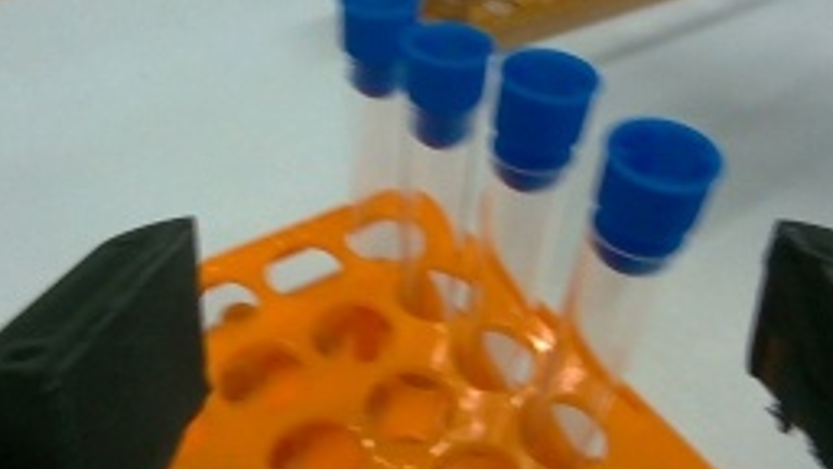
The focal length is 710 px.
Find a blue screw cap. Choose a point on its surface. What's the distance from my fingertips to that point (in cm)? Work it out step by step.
Where the fingertips would meet: pixel (473, 283), depth ~ 11.4 cm
Blue screw cap: pixel (665, 161), depth ~ 10.1 cm
Ahead = object depth - fingertip depth = 10.1 - 11.4 = -1.3 cm
Right of the fingertips ~ 2.7 cm
Down from the fingertips ~ -1.8 cm
Straight-line distance = sqrt(ahead**2 + right**2 + down**2) = sqrt((-1.3)**2 + 2.7**2 + (-1.8)**2) = 3.5 cm
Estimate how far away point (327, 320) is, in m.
0.16
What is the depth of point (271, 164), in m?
0.28
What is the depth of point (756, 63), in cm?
35.5
